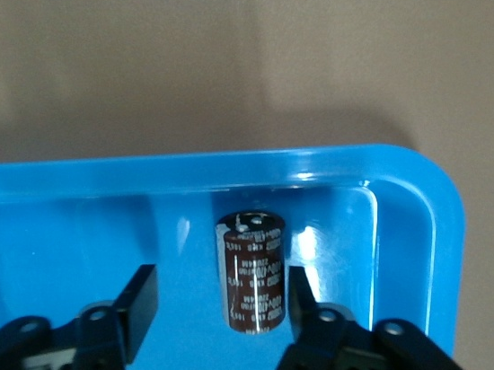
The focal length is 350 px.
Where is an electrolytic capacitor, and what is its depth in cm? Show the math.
Pixel: (254, 270)
Edge pixels: (250, 210), (250, 333)
Apparent size = 333 − 210 = 123 px
Real size ≈ 5.2 cm
Depth = focal length × real size / apparent size = 350 × 5.2 / 123 = 14.8 cm
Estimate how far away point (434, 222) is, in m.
0.133
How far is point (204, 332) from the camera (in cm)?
18.3
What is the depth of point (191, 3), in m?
0.147
